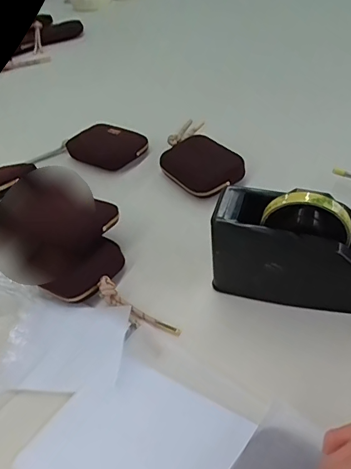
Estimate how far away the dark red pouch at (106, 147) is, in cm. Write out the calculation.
Edge pixels: (72, 137), (140, 156)
Actual size ≈ 10.4 cm
Apparent size = √((140 - 72)² + (156 - 137)²) = 71 px
Focal length ≈ 430 px
Depth = focal length · actual size / apparent size = 430 · 10.4 / 71 = 63.0 cm
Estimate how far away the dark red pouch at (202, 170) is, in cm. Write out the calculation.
Edge pixels: (172, 146), (236, 183)
Actual size ≈ 10.0 cm
Apparent size = √((236 - 172)² + (183 - 146)²) = 74 px
Depth = focal length · actual size / apparent size = 430 · 10.0 / 74 = 58.1 cm
